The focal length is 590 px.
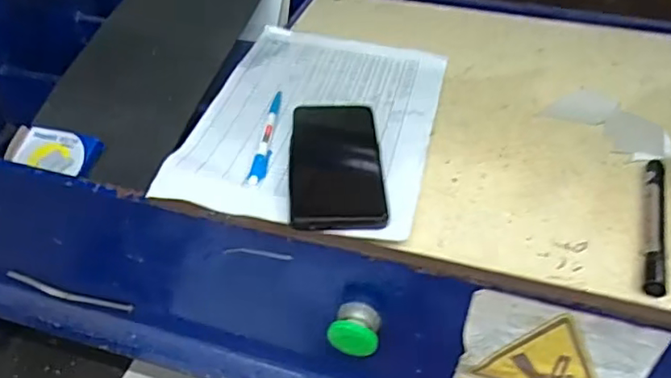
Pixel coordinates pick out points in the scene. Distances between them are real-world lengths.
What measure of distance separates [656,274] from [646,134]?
177mm

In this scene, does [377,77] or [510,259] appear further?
[377,77]

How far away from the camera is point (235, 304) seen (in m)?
0.561

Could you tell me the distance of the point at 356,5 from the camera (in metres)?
0.741

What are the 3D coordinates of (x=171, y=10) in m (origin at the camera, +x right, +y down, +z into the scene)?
(-0.201, -0.218, 0.725)

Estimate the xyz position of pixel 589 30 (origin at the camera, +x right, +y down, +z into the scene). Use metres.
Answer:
(0.288, -0.180, 0.671)

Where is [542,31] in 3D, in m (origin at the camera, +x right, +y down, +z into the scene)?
(0.236, -0.179, 0.674)

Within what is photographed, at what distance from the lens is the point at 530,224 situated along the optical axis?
1.490ft

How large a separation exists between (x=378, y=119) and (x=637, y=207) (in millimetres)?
230

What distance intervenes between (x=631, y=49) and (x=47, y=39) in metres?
0.676

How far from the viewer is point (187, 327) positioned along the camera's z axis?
1.895ft

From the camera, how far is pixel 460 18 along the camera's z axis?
2.325 ft

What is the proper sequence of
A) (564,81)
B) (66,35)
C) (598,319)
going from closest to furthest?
(598,319), (564,81), (66,35)

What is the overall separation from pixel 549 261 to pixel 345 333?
0.163 metres

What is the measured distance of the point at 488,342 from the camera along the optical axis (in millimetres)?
449

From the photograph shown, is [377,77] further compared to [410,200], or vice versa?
[377,77]

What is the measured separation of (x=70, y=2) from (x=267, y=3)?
0.799 ft

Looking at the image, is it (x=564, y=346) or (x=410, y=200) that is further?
(x=410, y=200)

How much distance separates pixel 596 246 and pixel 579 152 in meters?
0.113

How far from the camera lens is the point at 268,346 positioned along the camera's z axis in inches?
22.10

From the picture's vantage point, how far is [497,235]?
44.3 centimetres

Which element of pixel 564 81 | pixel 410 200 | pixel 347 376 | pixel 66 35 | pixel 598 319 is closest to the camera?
pixel 598 319

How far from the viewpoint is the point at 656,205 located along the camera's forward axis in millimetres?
455
